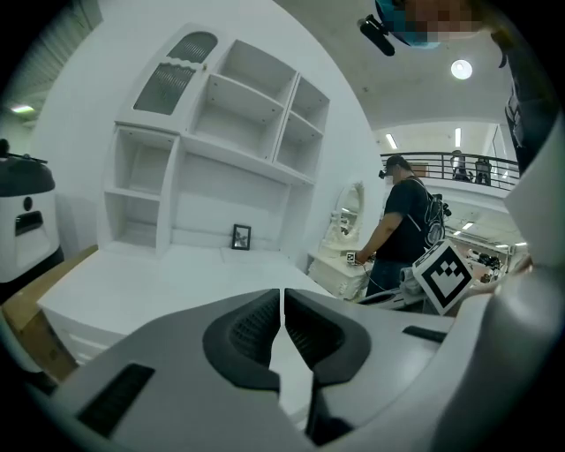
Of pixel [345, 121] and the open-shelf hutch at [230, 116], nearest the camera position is the open-shelf hutch at [230, 116].
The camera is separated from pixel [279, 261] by 0.833 meters.
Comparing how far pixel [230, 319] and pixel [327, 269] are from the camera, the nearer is pixel [230, 319].
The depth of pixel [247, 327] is 0.066 meters.
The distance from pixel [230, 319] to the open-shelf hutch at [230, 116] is 0.976 meters.
